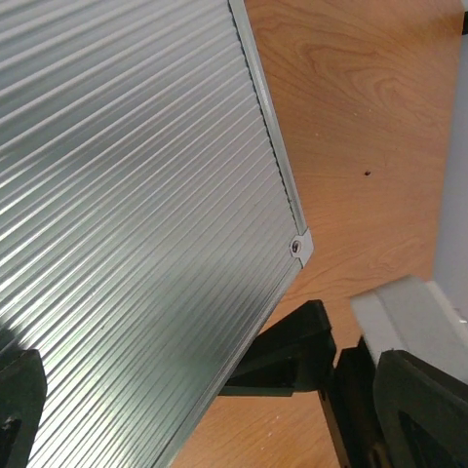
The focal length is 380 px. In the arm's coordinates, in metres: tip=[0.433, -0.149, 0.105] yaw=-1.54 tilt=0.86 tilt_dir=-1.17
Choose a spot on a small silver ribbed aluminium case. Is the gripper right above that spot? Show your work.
Small silver ribbed aluminium case: at (84, 186)
Going straight down, the gripper lands at: (117, 330)
Error right in the image ≈ -0.009 m
Error up in the image ≈ 0.045 m
Image right, in the arm's axes = (cos(yaw), sin(yaw)) = (cos(-1.54), sin(-1.54)) = (0.031, -1.000)
Image up, in the arm's axes = (-sin(yaw), cos(yaw)) = (1.000, 0.031)
Move = error right × image right + error up × image up = -0.009 × (0.031, -1.000) + 0.045 × (1.000, 0.031) = (0.045, 0.010) m
New position = tip + move = (0.433, -0.149) + (0.045, 0.010) = (0.478, -0.139) m
Distance to move = √(0.045² + 0.010²) = 0.046 m
Lined up (within 0.02 m)? 0.046 ≥ 0.02, so no
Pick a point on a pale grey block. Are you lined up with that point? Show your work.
Pale grey block: at (419, 316)
Going straight down, the gripper lands at: (117, 330)
Error right in the image ≈ 0.056 m
Error up in the image ≈ 0.007 m
Image right, in the arm's axes = (cos(yaw), sin(yaw)) = (cos(-1.54), sin(-1.54)) = (0.031, -1.000)
Image up, in the arm's axes = (-sin(yaw), cos(yaw)) = (1.000, 0.031)
Move = error right × image right + error up × image up = 0.056 × (0.031, -1.000) + 0.007 × (1.000, 0.031) = (0.009, -0.056) m
New position = tip + move = (0.433, -0.149) + (0.009, -0.056) = (0.442, -0.205) m
Distance to move = √(0.009² + (-0.056)²) = 0.057 m
Lined up (within 0.02 m)? 0.057 ≥ 0.02, so no
